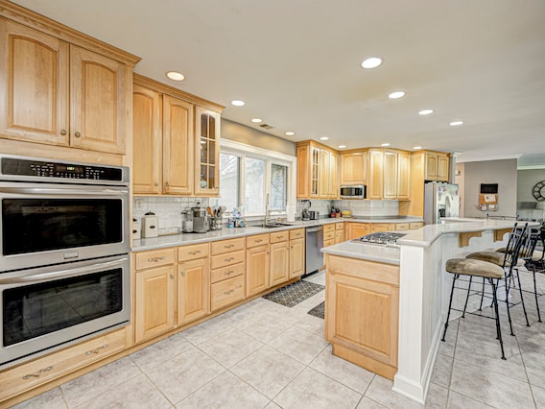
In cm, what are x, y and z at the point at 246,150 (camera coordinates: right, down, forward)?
(-41, -83, 395)

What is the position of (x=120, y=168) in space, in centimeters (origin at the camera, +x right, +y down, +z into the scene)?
(-119, -28, 202)

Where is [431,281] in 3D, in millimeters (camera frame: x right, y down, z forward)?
(1252, 609, 2028)

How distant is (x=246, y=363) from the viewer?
207 cm

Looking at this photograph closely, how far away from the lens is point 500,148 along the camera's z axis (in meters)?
5.49

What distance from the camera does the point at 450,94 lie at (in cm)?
269

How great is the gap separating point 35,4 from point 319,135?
375cm

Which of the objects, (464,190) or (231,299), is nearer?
(231,299)

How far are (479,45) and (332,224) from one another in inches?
138

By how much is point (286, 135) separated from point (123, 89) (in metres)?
2.87

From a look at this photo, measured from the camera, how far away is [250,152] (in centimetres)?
406

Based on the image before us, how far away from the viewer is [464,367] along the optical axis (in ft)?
6.65

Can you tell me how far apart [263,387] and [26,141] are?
2.26 metres

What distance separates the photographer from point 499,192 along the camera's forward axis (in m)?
6.94

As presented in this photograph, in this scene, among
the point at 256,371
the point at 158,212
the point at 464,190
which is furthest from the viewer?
the point at 464,190

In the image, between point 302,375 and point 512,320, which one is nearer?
point 302,375

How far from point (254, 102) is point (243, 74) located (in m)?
0.67

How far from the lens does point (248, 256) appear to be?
3.18 metres

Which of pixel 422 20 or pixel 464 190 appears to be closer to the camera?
pixel 422 20

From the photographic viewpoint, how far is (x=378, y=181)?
18.1ft

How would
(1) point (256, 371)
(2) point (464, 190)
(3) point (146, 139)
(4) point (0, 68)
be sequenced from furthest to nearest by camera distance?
(2) point (464, 190), (3) point (146, 139), (1) point (256, 371), (4) point (0, 68)

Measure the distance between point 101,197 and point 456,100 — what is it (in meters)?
3.61

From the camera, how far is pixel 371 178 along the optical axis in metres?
5.47
